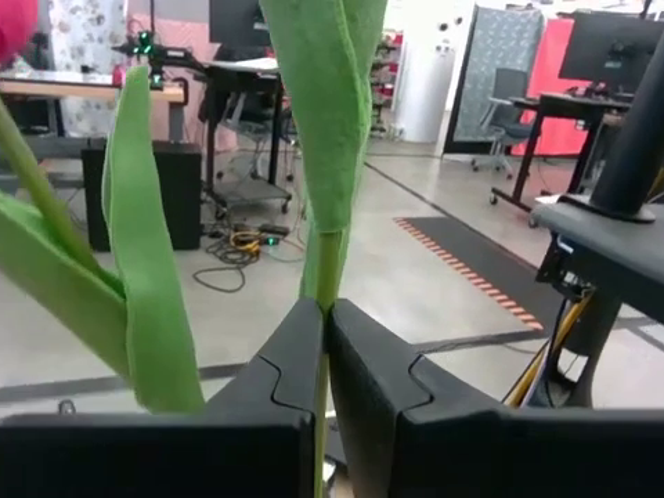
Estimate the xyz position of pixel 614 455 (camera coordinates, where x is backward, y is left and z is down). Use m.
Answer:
(-0.037, -0.022, 0.016)

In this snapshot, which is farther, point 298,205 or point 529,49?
point 529,49

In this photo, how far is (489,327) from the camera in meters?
2.229

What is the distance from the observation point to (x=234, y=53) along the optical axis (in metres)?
2.867

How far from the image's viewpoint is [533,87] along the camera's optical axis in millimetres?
5401

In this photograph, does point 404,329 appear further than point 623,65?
No

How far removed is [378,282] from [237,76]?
1.621 meters

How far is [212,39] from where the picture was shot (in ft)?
8.759

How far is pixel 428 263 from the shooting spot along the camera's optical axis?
9.268 ft

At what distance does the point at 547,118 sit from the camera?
4014 millimetres

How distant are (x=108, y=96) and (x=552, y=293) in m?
2.643

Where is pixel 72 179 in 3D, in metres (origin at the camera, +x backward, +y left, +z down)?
(-2.520, 1.538, -0.415)

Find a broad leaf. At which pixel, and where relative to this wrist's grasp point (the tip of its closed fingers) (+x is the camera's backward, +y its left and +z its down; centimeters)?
(325, 125), offset (1.4, 0.2, -4.4)

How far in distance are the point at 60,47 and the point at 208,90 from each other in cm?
213.9

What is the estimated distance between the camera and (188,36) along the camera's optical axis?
3228 mm

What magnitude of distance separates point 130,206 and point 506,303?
2568 mm

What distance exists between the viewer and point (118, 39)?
4.039 m

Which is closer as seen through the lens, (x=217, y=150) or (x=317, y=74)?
(x=317, y=74)
